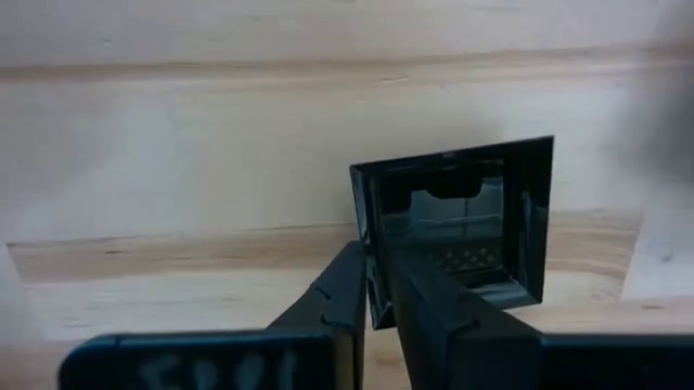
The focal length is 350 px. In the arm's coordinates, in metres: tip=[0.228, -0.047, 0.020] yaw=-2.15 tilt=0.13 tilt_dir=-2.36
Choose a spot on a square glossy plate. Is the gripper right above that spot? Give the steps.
Square glossy plate: at (466, 226)
Where the gripper would land: (370, 229)
Gap right in the picture ~ 0.031 m
Gap up in the picture ~ 0.005 m
Picture right, in the arm's axes = (cos(yaw), sin(yaw)) = (cos(-2.15), sin(-2.15)) = (-0.547, -0.837)
Picture up, in the arm's axes = (-sin(yaw), cos(yaw)) = (0.837, -0.547)
Move = gap right * picture right + gap up * picture up = 0.031 * (-0.547, -0.837) + 0.005 * (0.837, -0.547) = (-0.013, -0.029) m
Target = tip + move = (0.228, -0.047) + (-0.013, -0.029) = (0.215, -0.076) m
Length of the move = sqrt((-0.013)**2 + (-0.029)**2) = 0.032 m
Lined up (within 0.02 m)? 0.032 >= 0.02, so no
